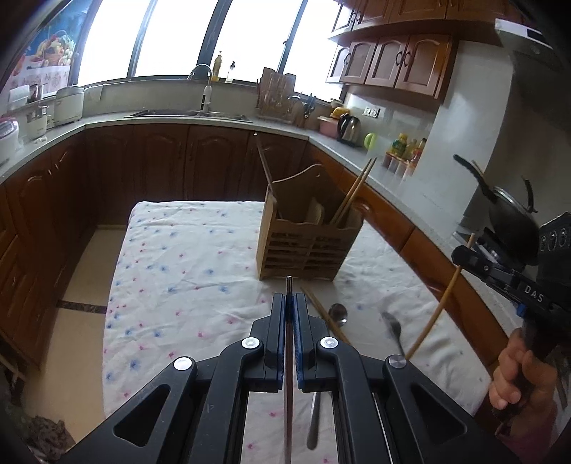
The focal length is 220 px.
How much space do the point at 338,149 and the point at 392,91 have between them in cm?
53.2

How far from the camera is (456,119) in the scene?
0.62m

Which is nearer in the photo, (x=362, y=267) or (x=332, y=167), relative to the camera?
(x=362, y=267)

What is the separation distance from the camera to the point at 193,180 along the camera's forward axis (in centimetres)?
120.5

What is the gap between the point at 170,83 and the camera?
3.776 feet

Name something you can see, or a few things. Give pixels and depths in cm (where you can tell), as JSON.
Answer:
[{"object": "grey counter", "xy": [171, 119], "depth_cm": 92.4}, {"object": "wooden utensil holder", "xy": [306, 246], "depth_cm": 33.7}, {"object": "flowered tablecloth", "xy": [185, 271], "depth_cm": 32.6}, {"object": "thin metal chopstick", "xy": [288, 285]}, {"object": "wooden chopstick", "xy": [318, 310], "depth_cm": 33.2}]

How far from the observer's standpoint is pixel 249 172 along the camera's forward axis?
1288 millimetres

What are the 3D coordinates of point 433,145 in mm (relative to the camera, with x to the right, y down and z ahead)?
(659, -453, 770)

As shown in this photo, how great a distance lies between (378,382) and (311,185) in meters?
0.31

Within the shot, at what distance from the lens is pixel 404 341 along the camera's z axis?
0.32m

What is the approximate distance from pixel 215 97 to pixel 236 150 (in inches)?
25.36

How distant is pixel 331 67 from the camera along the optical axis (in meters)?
1.41

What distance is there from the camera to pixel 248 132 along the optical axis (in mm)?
1121

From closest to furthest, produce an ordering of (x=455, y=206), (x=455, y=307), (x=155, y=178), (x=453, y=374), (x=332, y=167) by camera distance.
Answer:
(x=453, y=374)
(x=455, y=307)
(x=455, y=206)
(x=332, y=167)
(x=155, y=178)

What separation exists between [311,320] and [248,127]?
123.8cm

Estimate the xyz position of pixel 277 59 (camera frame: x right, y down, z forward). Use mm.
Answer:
(-100, -1580, 1383)

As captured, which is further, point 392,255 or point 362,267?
point 392,255

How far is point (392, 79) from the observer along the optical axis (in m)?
0.86
